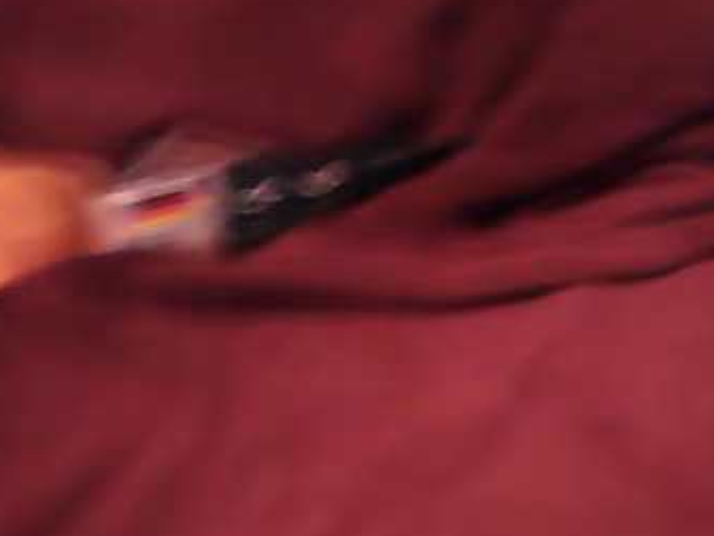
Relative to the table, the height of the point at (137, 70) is 7.4 centimetres.
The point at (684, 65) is 7.5 centimetres above the table.
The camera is 29.2 centimetres above the table.
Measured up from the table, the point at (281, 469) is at 0.0 centimetres.
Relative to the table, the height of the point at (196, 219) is 2.3 centimetres.
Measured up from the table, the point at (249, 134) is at 5.3 centimetres.
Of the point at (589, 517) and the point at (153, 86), the point at (589, 517) is lower.
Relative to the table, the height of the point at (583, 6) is 9.6 centimetres.
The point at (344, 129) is 5.5 centimetres above the table.
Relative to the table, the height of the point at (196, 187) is 3.3 centimetres.
